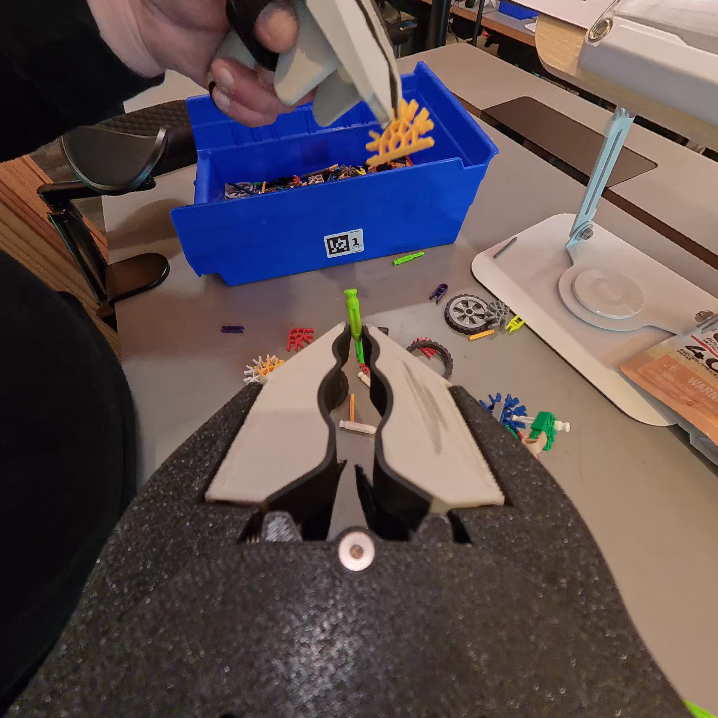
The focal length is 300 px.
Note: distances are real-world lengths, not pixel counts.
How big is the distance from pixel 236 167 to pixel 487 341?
38.9 centimetres

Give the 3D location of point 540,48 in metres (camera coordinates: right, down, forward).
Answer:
(0.133, -0.227, 0.220)

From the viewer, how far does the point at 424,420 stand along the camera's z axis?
8.3 centimetres

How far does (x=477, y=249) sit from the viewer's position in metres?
0.35

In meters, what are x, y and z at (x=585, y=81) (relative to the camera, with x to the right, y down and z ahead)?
(0.151, -0.186, 0.202)

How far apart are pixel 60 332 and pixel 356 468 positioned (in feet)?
0.80

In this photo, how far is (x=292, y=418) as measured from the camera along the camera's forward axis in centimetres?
8.3

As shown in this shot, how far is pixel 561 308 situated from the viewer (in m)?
0.29

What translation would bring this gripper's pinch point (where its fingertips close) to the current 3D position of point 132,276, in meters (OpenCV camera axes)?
(-0.261, -0.079, 0.193)

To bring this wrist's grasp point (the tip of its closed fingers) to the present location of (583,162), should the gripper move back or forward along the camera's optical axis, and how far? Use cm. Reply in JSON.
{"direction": "forward", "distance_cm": 26.2}

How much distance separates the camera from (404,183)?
0.872 feet

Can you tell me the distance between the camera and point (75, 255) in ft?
1.19

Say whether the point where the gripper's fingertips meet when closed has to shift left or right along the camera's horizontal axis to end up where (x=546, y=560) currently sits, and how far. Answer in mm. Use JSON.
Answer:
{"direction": "right", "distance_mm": 33}

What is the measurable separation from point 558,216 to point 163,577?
46.0 cm

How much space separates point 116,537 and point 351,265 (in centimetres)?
32.4

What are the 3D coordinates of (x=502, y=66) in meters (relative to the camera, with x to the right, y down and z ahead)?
(0.277, -0.564, 0.581)

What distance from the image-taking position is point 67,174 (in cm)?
190.8

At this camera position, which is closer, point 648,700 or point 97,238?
point 648,700

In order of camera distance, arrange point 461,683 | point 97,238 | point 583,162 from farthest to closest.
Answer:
point 97,238, point 583,162, point 461,683

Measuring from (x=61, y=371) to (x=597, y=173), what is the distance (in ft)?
1.45

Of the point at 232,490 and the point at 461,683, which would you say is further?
the point at 232,490

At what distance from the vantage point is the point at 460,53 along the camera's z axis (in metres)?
0.62

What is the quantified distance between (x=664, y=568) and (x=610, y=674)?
24.5 centimetres

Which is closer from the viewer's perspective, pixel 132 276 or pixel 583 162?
pixel 132 276

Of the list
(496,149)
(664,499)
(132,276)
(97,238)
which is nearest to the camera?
(664,499)

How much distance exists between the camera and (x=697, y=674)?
17.0 centimetres

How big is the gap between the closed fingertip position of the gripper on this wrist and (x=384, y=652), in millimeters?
124
